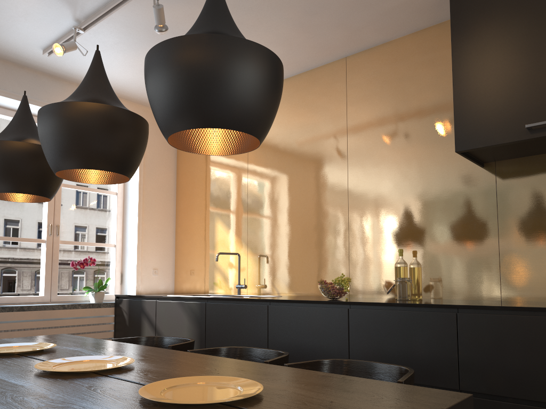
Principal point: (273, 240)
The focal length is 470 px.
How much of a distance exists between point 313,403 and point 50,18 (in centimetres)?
319

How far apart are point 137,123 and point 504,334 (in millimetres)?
1879

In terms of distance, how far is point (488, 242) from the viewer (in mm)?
2957

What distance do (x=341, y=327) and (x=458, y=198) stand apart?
118 cm

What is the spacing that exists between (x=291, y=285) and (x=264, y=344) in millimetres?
865

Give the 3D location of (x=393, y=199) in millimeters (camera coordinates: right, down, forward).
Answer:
(870, -288, 3397)

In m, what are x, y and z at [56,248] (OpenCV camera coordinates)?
(-1.96, 0.08, 4.28)

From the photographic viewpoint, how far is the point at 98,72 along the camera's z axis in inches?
72.7

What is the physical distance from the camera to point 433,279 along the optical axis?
10.4 ft

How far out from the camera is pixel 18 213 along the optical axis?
46.4 m

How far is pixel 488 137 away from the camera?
8.34ft

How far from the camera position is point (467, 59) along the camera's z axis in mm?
2645

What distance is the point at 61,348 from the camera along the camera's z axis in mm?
2326

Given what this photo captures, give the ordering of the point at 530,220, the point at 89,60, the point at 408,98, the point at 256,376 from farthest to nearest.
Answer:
the point at 89,60 > the point at 408,98 > the point at 530,220 > the point at 256,376

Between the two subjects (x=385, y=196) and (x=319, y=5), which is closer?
(x=319, y=5)

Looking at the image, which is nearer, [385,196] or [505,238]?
[505,238]

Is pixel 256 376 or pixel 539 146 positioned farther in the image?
pixel 539 146

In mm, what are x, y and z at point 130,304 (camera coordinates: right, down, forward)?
(-1276, 579, 4235)

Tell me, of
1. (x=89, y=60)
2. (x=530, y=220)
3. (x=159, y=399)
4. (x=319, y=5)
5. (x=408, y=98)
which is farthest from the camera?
(x=89, y=60)

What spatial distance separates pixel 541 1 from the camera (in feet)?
7.93

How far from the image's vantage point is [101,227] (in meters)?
50.3

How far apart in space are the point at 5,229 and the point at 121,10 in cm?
4927

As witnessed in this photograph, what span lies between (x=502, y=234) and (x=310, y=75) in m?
2.04
